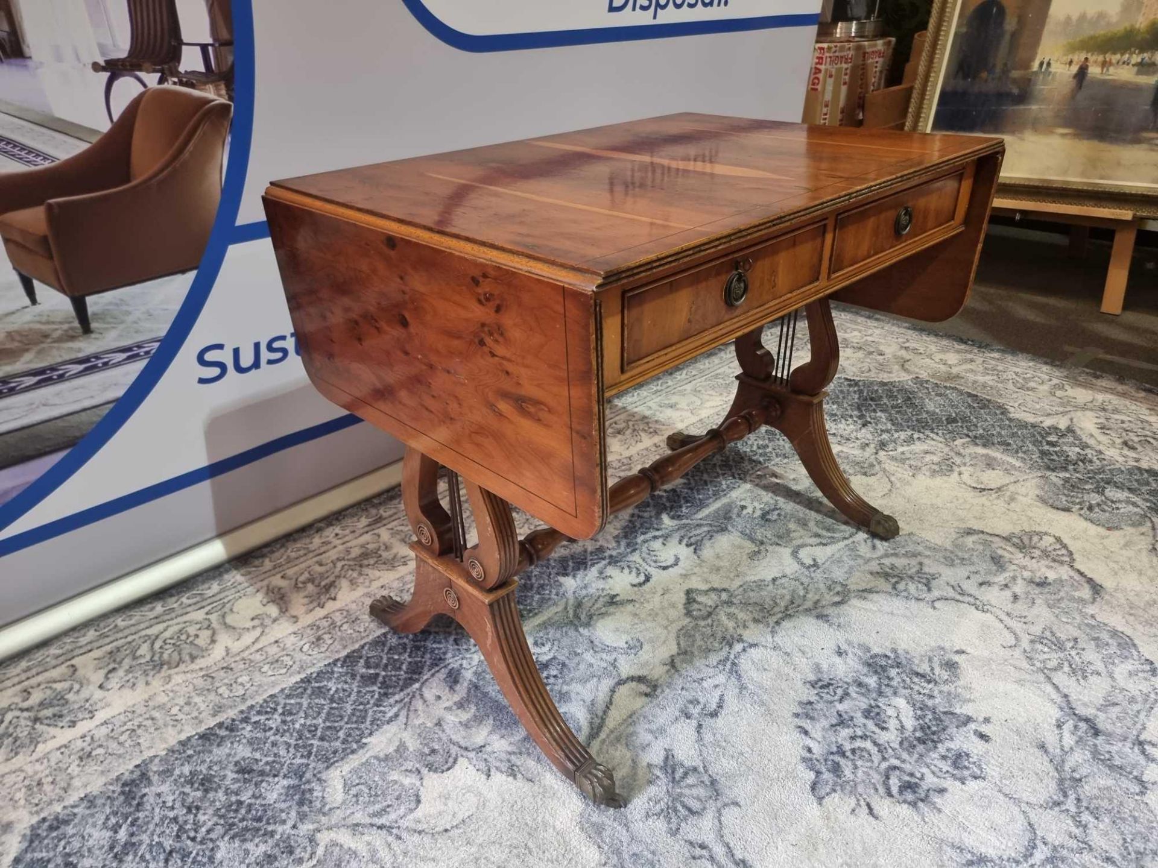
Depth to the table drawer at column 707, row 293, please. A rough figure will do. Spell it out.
one hundred forty-seven centimetres

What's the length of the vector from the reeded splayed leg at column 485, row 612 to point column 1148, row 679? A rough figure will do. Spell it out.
one hundred fifteen centimetres

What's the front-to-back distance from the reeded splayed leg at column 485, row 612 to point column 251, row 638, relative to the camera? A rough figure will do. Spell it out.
twenty-eight centimetres

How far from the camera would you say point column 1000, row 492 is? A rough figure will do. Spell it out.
two hundred forty-four centimetres

